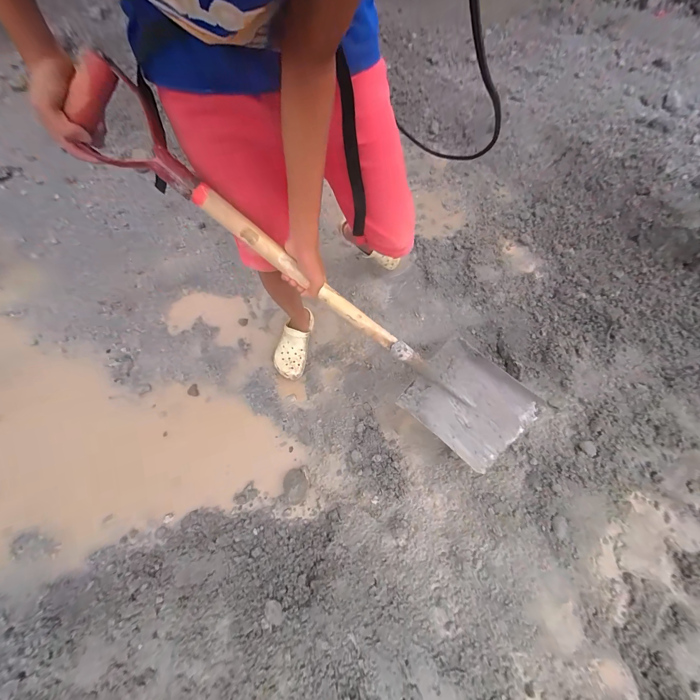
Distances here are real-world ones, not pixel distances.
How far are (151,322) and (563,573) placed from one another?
1.398m

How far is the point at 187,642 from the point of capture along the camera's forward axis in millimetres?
664

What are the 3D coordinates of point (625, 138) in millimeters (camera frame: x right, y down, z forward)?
(1133, -867, 1220)

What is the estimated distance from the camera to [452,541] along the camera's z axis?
2.445ft

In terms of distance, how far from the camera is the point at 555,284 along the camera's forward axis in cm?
114.2

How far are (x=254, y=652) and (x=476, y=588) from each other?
50.8 centimetres

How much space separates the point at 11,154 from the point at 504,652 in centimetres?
228.7

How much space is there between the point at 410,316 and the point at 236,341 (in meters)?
0.642

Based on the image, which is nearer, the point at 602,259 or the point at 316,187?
the point at 316,187

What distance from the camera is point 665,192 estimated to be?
41.51 inches

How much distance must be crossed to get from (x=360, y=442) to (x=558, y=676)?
2.063 feet

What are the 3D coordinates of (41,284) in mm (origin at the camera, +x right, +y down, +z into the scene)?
(-1095, -231, 1053)

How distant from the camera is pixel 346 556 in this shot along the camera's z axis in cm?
75.4

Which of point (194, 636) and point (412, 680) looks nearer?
point (412, 680)

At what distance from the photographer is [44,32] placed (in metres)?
0.345

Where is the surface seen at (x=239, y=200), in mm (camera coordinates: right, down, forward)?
(-170, -231, 458)

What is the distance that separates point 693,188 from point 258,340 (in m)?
1.585

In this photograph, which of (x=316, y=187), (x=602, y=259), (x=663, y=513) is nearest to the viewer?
(x=316, y=187)

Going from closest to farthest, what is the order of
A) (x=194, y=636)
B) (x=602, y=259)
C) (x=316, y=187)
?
(x=316, y=187) → (x=194, y=636) → (x=602, y=259)

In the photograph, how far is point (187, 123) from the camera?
0.399m

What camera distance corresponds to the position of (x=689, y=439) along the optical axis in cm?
80.2

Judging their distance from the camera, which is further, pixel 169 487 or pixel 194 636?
pixel 169 487

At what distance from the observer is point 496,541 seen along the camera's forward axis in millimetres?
726
